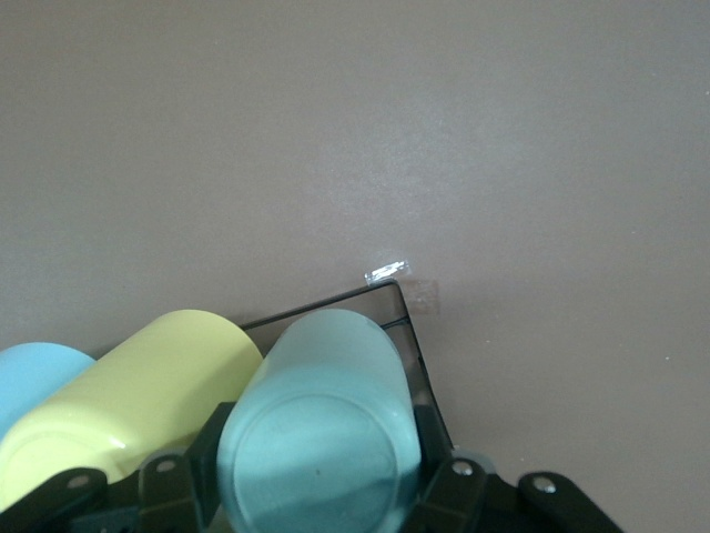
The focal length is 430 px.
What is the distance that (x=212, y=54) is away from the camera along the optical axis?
28.6 cm

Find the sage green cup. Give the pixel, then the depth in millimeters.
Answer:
[322, 439], 124 millimeters

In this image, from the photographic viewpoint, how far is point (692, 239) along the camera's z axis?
28.3 cm

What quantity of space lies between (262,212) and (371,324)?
125 millimetres

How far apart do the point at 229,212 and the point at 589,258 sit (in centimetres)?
24.4

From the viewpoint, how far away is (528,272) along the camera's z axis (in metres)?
0.286

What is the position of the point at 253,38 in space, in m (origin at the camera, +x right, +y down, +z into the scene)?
(-0.070, -0.153, 0.284)

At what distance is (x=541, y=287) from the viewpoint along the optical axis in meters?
0.287

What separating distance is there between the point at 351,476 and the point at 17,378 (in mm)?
161

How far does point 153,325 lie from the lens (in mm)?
210

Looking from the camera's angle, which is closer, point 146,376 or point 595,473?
point 146,376

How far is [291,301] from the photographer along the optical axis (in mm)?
291

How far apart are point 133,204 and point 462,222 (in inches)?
8.77

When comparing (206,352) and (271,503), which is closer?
(271,503)

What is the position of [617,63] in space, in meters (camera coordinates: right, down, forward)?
(0.170, -0.134, 0.279)

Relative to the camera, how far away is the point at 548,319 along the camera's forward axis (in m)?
0.287

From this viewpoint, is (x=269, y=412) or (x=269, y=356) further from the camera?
(x=269, y=356)

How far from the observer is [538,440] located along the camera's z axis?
0.291 meters
